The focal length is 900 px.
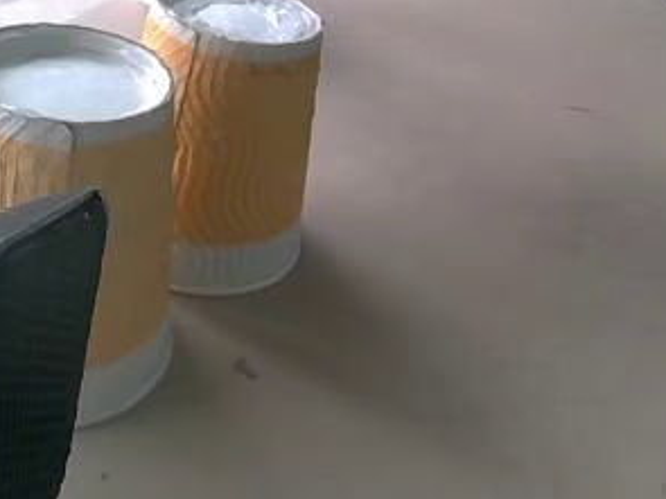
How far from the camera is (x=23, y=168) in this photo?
0.206 m

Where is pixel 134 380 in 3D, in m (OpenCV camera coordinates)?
(-0.052, 0.034, 0.240)

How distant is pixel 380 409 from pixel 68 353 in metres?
0.182

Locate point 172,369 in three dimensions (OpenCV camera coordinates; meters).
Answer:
(-0.045, 0.033, 0.255)

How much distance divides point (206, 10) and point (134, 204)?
85 millimetres

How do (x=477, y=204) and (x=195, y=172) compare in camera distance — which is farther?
(x=477, y=204)

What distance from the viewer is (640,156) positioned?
44.4 cm

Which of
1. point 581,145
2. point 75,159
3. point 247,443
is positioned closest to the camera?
point 75,159

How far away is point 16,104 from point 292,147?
0.093 meters

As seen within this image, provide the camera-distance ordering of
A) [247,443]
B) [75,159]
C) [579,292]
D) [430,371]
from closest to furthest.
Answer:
[75,159] < [247,443] < [430,371] < [579,292]

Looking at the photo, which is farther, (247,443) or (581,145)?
(581,145)

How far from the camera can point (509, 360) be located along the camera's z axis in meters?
0.296

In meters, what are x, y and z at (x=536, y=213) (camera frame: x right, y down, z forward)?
(0.085, -0.016, 0.378)

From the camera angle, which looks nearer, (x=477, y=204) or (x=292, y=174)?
(x=292, y=174)

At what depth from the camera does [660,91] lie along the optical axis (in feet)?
1.774

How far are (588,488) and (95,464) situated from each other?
13.3cm

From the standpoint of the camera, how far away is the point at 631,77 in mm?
549

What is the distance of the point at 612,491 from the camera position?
257 mm

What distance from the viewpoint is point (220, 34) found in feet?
0.858

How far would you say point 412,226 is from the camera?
0.347 meters

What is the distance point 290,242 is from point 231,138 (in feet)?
0.144

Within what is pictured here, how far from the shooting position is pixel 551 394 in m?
0.287
